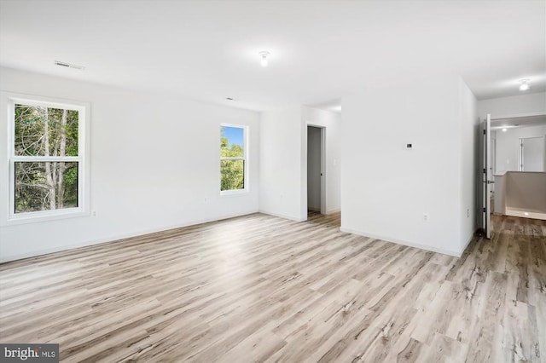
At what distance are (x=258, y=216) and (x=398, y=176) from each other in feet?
10.5

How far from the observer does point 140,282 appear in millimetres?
2908

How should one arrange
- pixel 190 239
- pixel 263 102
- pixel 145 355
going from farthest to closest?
pixel 263 102
pixel 190 239
pixel 145 355

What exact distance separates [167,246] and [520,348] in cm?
407

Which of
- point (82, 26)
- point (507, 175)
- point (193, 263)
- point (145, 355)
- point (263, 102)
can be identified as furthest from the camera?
point (507, 175)

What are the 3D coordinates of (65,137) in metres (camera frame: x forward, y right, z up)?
(4.05, -3.19, 0.68)

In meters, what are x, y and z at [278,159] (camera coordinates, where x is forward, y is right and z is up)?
(6.18, 0.13, 0.51)

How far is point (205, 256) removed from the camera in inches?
146

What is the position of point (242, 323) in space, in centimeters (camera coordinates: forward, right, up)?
(217, -25, -117)

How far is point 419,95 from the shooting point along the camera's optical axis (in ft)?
12.8

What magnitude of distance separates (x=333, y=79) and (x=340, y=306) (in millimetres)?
3039

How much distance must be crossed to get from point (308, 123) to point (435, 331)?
15.1ft

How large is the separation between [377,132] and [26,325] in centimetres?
481

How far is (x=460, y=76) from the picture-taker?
3.61 m

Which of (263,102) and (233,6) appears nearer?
(233,6)

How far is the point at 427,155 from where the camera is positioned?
388 centimetres

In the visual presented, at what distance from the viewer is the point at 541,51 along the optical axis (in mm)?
2840

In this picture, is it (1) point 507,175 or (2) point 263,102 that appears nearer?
(2) point 263,102

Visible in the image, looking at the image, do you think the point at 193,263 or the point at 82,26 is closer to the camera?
the point at 82,26

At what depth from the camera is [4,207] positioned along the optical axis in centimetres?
348

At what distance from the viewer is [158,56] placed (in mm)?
3074

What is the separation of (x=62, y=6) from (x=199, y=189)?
380 centimetres

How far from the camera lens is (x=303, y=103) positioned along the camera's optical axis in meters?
5.56
